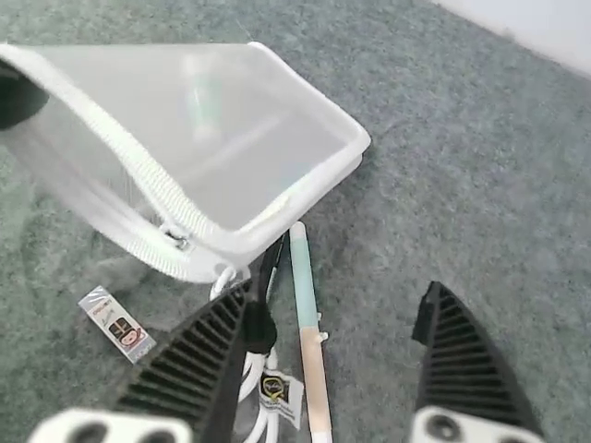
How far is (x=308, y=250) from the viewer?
27.8 cm

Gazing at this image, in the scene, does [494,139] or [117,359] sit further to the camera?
[494,139]

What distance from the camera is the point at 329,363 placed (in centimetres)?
25.0

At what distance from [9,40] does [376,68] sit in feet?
0.986

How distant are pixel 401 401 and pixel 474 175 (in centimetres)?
17.1

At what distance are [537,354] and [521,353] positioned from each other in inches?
0.42

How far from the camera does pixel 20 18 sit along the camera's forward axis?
0.346 meters

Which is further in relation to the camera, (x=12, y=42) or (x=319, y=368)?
(x=12, y=42)

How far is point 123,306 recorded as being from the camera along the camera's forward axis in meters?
0.254

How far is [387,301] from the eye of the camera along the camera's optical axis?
0.878 feet

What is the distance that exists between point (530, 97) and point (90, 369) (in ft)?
1.248

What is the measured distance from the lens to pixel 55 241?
268mm

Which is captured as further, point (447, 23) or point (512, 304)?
point (447, 23)

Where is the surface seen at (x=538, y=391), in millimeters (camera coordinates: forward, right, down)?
(252, 142, 103)

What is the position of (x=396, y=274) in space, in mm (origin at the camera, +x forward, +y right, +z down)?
(275, 61, 35)

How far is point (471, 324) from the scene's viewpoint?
0.104 m

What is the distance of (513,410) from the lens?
78mm

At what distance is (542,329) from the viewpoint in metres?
0.268

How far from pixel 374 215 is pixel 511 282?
101mm

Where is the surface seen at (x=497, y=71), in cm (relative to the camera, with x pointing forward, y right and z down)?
(35.9, 16.6, -12.9)

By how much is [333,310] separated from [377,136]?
0.141 m
